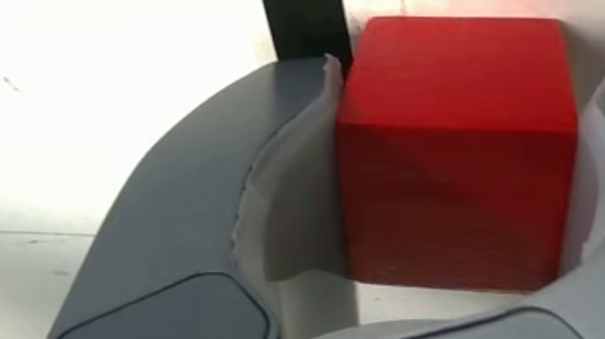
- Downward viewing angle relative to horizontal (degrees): 44
